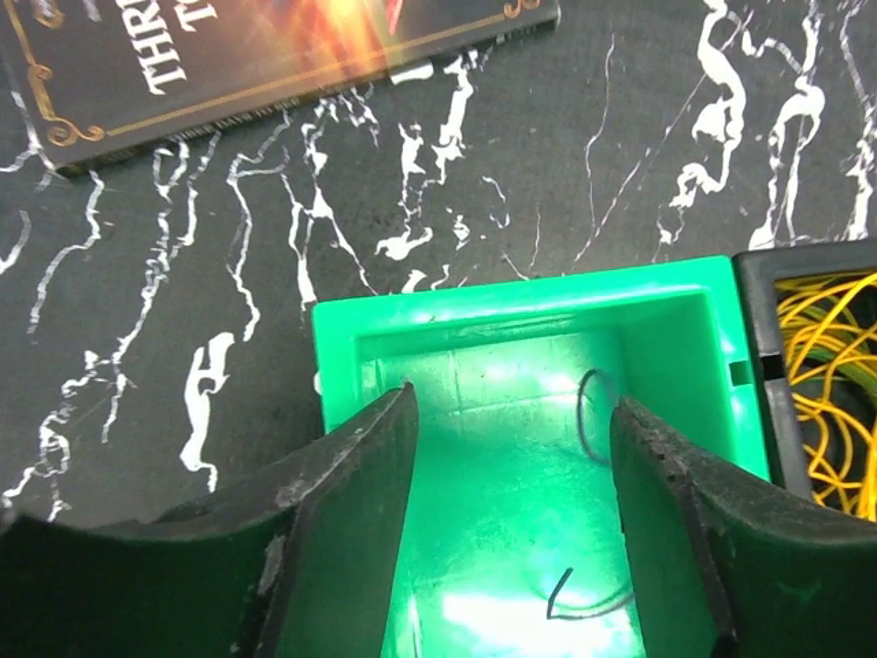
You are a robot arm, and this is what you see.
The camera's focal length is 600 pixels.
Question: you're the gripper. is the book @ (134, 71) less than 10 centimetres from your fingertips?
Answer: Nope.

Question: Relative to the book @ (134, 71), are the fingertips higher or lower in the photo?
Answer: Lower.

